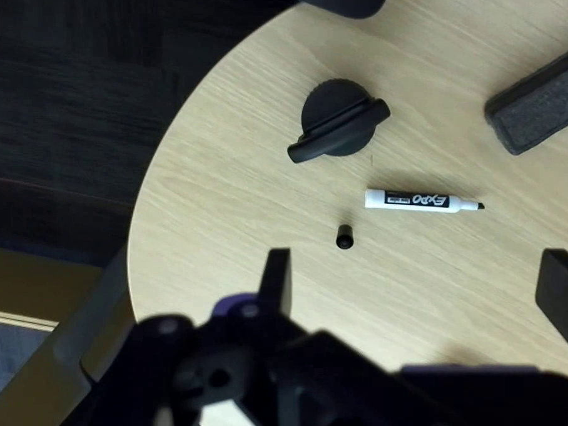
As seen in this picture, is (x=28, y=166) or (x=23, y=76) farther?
(x=28, y=166)

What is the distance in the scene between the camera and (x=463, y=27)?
0.380m

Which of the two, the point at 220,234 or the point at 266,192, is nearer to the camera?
the point at 266,192

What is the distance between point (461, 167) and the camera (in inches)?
17.21

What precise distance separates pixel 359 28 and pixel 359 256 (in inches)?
9.26

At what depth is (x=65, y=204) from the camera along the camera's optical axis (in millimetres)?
1410

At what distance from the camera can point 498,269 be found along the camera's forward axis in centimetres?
48.5

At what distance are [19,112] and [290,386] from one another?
1.436 m

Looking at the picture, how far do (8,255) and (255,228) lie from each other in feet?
4.188

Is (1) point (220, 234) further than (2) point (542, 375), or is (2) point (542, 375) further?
(1) point (220, 234)

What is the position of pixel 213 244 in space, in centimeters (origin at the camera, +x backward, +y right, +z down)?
(-51.8, -7.8, 3.5)

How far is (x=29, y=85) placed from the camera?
1265 mm

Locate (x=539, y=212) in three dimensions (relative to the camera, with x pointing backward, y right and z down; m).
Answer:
(-0.447, 0.261, -0.001)

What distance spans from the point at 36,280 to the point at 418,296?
1250mm

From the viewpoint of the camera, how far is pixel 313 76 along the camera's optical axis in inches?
16.42

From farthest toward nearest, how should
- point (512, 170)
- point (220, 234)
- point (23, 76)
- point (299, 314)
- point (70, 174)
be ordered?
1. point (70, 174)
2. point (23, 76)
3. point (299, 314)
4. point (220, 234)
5. point (512, 170)

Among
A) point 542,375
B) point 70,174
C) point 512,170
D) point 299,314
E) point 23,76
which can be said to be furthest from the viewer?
point 70,174

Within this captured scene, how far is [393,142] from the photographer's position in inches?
17.13

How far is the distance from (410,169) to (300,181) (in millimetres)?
110

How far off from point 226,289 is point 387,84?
0.295 metres

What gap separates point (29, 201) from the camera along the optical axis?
4.666 feet

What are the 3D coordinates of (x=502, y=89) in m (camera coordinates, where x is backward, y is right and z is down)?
(-0.397, 0.196, -0.112)

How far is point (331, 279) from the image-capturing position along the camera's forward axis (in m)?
0.519
